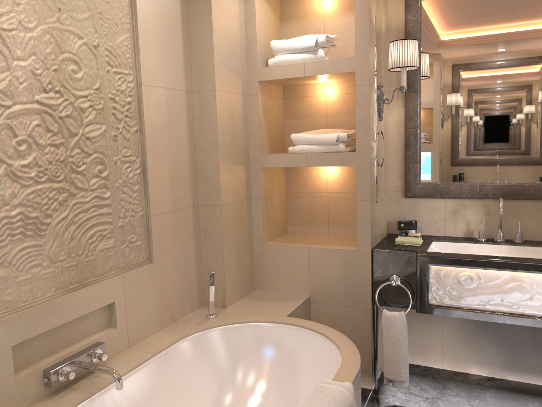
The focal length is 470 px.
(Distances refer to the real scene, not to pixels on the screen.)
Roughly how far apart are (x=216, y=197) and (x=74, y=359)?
1.13m

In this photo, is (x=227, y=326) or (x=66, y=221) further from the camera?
(x=227, y=326)

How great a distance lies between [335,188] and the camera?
10.3 feet

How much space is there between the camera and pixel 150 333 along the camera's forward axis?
92.6 inches

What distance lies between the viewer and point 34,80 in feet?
5.79

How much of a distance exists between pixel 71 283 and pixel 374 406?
1754 millimetres

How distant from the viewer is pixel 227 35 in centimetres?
268

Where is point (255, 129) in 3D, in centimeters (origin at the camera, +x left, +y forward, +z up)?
(10, 291, 46)

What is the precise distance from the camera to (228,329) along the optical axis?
2489 mm

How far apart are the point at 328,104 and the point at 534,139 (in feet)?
4.02

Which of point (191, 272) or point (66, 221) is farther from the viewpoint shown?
point (191, 272)

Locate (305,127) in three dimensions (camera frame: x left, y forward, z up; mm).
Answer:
(-230, 3164, 508)

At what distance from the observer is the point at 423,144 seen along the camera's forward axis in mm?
2952

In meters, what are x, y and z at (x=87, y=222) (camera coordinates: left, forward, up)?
(0.79, 2.01, -0.08)

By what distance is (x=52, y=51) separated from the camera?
1830mm

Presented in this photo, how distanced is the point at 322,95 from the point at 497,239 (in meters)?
1.40

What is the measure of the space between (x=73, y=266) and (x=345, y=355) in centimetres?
122

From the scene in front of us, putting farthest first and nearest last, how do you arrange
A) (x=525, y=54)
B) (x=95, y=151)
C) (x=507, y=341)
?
(x=507, y=341)
(x=525, y=54)
(x=95, y=151)

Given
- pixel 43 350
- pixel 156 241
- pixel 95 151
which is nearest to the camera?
pixel 43 350

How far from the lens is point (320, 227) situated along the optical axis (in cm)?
321

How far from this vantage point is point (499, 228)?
277 cm

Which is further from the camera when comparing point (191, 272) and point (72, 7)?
point (191, 272)

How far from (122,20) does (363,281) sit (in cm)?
188
